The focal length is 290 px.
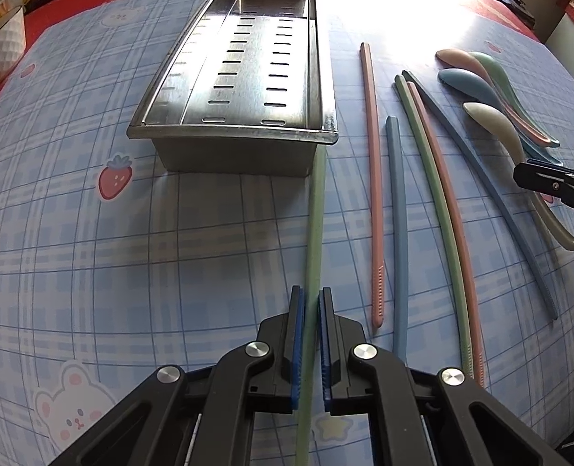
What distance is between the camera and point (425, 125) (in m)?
0.173

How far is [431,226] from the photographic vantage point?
0.492 feet

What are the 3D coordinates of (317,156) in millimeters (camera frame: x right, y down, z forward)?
(17, -43, 158)

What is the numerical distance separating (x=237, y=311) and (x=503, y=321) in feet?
0.500

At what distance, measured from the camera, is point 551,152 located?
0.627 feet

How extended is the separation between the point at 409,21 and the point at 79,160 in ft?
1.184

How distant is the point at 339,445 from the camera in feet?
0.349

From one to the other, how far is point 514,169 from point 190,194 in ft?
0.720

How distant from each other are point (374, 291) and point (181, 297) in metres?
0.093

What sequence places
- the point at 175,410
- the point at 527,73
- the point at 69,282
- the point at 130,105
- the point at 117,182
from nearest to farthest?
the point at 175,410 → the point at 69,282 → the point at 117,182 → the point at 130,105 → the point at 527,73

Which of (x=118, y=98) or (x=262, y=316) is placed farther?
(x=118, y=98)

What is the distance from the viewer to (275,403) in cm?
6.6

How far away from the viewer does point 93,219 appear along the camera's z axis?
5.48 inches

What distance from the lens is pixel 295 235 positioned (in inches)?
5.64

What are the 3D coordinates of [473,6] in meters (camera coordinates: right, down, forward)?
(0.354, -0.441, 0.334)

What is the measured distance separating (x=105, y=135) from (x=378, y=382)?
20.5 cm

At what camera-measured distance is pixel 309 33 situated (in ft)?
0.673

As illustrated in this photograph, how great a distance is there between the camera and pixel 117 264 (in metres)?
0.131

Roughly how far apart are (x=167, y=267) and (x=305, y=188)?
84mm

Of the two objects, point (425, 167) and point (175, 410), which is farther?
point (425, 167)

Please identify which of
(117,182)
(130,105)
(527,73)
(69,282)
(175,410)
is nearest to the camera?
(175,410)

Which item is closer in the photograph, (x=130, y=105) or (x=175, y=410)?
(x=175, y=410)

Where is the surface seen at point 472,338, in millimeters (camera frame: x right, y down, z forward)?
(98, 58, 124)
